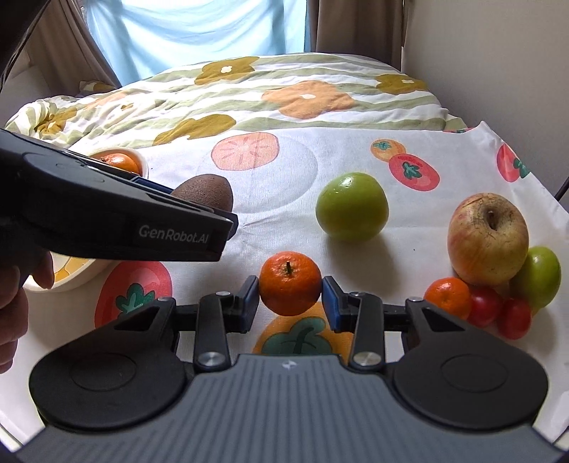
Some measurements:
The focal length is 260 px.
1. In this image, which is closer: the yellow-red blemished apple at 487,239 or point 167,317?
point 167,317
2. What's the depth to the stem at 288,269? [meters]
~0.132 meters
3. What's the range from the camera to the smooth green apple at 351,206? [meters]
~0.185 meters
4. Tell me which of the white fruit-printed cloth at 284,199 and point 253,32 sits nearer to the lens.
the white fruit-printed cloth at 284,199
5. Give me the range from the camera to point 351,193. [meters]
~0.186 meters
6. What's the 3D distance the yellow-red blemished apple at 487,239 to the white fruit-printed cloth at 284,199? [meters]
~0.177 meters
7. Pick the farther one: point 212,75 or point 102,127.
point 212,75
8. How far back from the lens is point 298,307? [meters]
~0.131 meters
